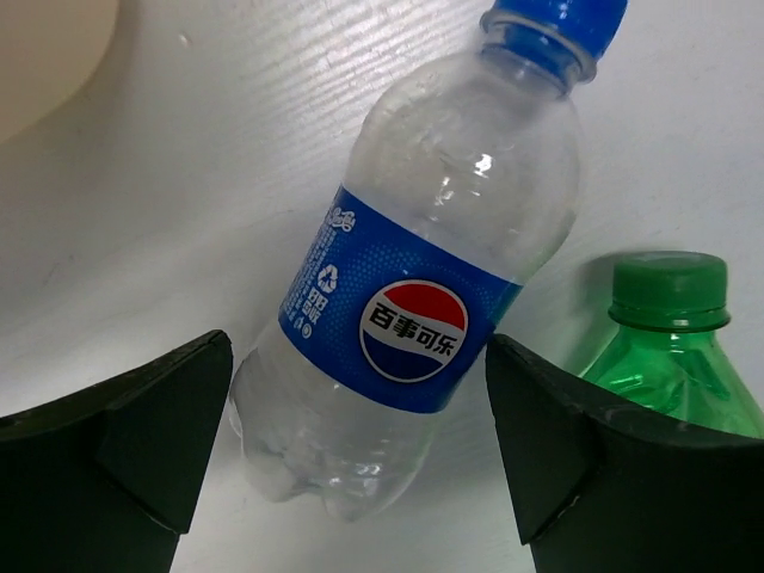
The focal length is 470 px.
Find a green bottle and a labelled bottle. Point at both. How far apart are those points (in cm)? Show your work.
Green bottle: pixel (664, 361), depth ≈ 14.3 cm
Labelled bottle: pixel (457, 197), depth ≈ 11.3 cm
Gap in the image plane ≈ 8.2 cm
Depth gap = 14.3 - 11.3 = 3.0 cm
Distance = √(gap in the image plane² + depth gap²) = √(8.2² + 3.0²) = 8.7 cm
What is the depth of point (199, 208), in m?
0.162
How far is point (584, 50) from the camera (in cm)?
11.9
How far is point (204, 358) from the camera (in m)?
0.128
